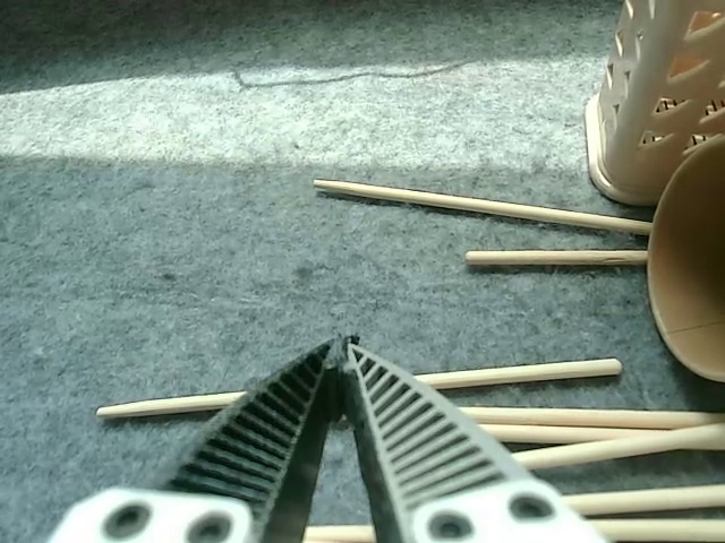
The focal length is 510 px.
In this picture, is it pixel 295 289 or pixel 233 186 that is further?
pixel 233 186

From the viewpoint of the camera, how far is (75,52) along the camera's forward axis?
353 millimetres

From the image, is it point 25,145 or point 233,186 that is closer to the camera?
point 233,186

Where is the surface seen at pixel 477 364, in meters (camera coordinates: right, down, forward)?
(0.043, 0.035, 0.188)

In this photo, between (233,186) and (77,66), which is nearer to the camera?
(233,186)

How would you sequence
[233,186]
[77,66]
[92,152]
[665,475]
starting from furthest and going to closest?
[77,66], [92,152], [233,186], [665,475]

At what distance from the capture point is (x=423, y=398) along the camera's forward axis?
0.337ft

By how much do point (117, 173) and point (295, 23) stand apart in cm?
15.0

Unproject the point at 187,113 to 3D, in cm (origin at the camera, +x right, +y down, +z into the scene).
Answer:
(-10.1, -9.1, 29.7)

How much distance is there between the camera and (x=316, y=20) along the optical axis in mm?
331

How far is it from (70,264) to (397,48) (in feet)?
0.698

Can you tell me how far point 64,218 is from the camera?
0.263m

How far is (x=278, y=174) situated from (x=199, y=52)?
0.132 m

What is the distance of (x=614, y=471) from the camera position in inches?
6.36

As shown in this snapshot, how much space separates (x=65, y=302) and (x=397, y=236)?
0.153m

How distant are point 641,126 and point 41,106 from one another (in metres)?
0.336

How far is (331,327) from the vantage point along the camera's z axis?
20.5 cm

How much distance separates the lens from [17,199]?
0.277 m

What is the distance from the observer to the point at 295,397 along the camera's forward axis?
107 mm

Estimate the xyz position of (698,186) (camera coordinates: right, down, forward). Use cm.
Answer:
(11.8, -2.9, 17.9)

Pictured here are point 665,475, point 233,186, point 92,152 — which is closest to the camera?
point 665,475

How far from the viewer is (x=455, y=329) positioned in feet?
0.646

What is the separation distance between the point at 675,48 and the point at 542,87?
0.350ft
